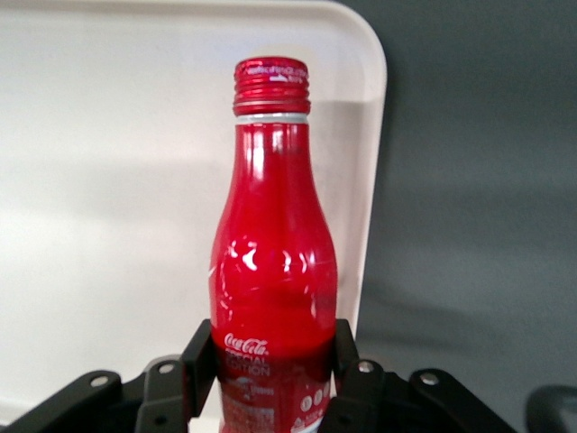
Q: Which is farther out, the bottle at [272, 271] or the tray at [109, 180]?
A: tray
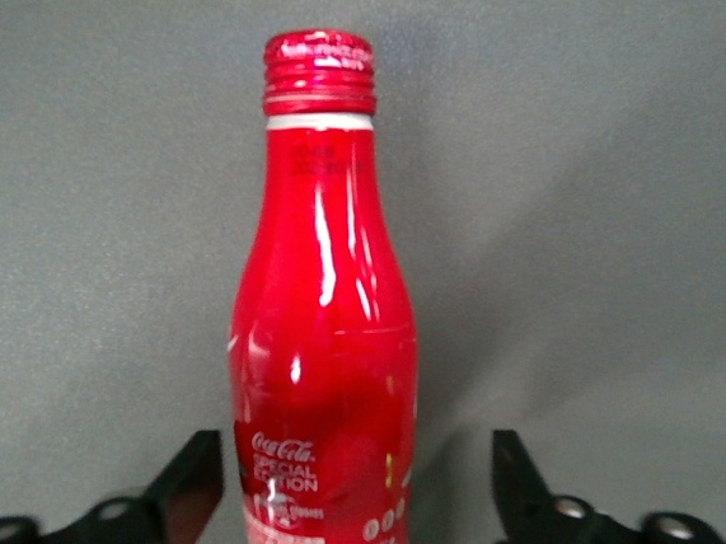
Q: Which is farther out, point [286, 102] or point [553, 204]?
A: point [553, 204]
